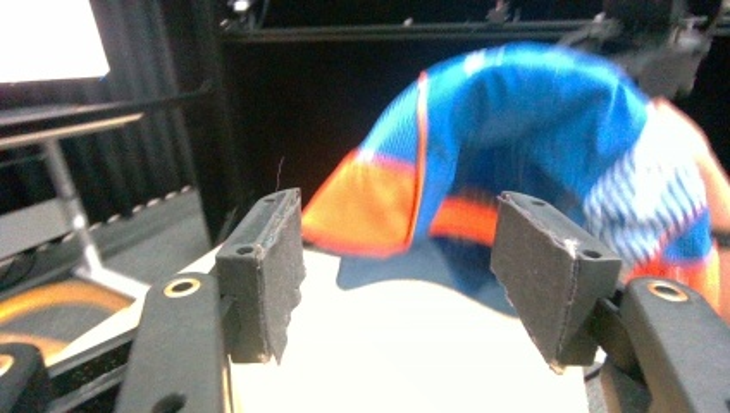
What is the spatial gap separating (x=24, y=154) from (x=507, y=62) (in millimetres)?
2076

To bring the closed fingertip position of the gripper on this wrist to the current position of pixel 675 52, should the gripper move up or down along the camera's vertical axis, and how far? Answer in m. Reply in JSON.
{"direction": "up", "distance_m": 0.096}

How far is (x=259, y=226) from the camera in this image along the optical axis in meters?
0.084

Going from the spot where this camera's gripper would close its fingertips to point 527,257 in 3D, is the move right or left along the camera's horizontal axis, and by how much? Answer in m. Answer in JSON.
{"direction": "right", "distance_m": 0.029}

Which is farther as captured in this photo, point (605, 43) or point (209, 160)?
point (209, 160)

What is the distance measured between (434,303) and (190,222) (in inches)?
78.39

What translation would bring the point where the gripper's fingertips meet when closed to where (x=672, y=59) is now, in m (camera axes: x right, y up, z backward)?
(0.163, 0.091, -0.095)

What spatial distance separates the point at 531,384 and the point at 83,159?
2331 millimetres

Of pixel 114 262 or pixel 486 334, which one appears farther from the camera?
pixel 114 262

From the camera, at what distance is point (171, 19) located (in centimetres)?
133.3

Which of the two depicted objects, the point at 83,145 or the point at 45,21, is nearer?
the point at 45,21

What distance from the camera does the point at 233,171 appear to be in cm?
155.4

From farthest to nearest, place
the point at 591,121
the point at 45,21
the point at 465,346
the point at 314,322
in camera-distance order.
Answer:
the point at 45,21
the point at 314,322
the point at 465,346
the point at 591,121

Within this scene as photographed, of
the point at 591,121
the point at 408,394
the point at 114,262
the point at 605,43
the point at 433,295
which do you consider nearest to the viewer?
the point at 591,121

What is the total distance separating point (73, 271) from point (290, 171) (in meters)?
1.119

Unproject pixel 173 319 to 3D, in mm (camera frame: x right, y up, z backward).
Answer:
(-31, -18, -61)

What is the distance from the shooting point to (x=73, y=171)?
6.350 feet

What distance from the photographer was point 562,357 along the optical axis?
0.258ft

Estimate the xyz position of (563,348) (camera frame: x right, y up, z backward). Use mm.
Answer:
(42, -30, -78)

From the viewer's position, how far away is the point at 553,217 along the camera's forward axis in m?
0.088

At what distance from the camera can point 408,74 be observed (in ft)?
4.149

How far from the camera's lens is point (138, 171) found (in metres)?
2.249

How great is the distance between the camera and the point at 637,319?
0.205ft

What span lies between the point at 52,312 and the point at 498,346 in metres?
1.741

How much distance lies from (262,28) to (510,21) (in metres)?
0.873

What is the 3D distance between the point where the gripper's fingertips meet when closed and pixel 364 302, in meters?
0.460

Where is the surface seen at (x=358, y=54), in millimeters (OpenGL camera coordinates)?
(-22, 536, -1308)
